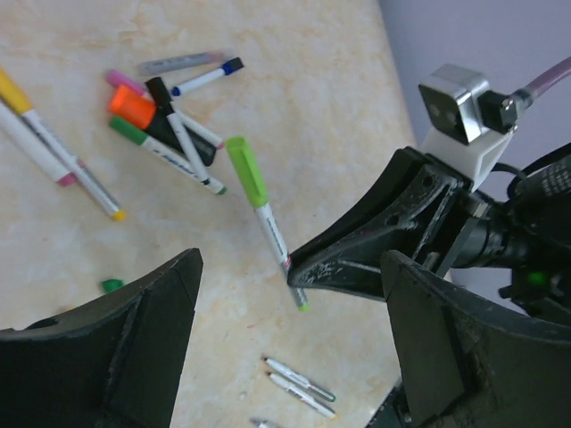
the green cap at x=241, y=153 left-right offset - 27 millimetres left
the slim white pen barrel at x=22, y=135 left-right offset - 189 millimetres left
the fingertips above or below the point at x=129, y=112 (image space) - below
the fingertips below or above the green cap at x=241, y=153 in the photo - below
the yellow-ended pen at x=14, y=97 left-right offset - 195 millimetres left
